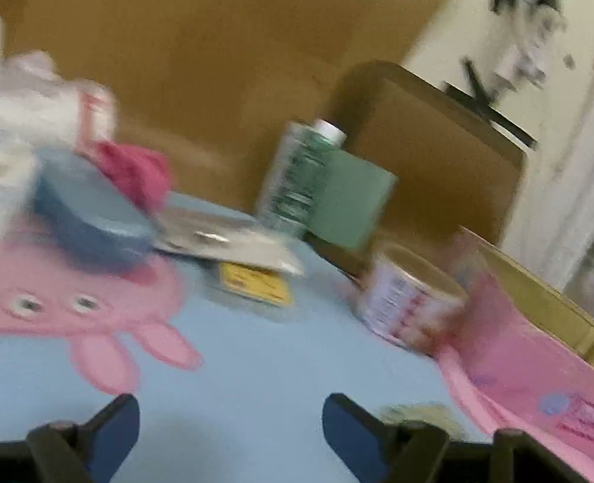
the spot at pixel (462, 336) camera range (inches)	13.5
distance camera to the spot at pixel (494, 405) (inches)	11.1
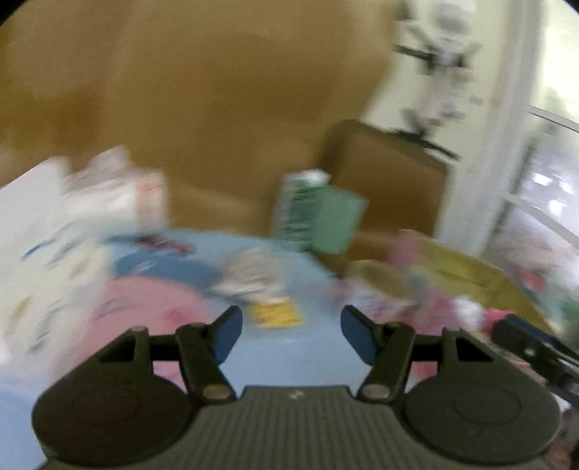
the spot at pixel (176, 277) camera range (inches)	9.8
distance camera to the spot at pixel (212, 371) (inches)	2.6
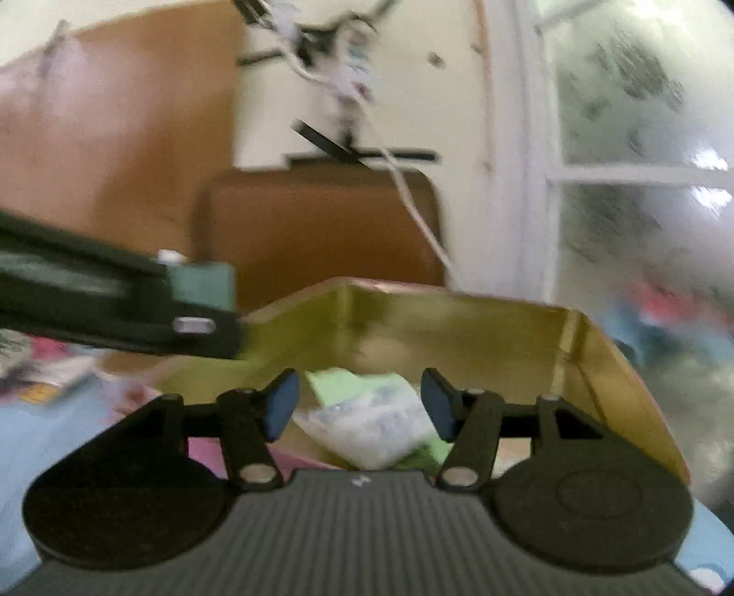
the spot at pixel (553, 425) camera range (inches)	2.7
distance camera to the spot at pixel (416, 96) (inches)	15.7
